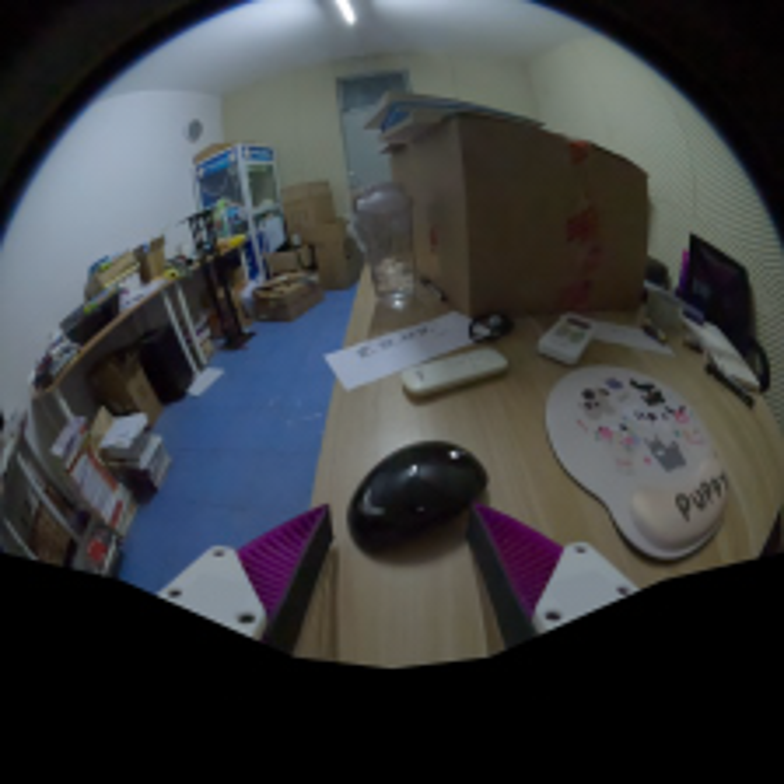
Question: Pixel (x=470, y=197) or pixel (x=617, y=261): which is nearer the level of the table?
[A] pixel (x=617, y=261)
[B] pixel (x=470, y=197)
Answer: [A] pixel (x=617, y=261)

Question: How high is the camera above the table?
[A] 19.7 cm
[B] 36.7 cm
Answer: [A] 19.7 cm

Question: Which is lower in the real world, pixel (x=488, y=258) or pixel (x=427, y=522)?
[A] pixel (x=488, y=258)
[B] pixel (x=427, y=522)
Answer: [B] pixel (x=427, y=522)

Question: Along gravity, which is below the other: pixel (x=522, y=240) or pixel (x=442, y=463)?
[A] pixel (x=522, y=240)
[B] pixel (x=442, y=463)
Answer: [B] pixel (x=442, y=463)

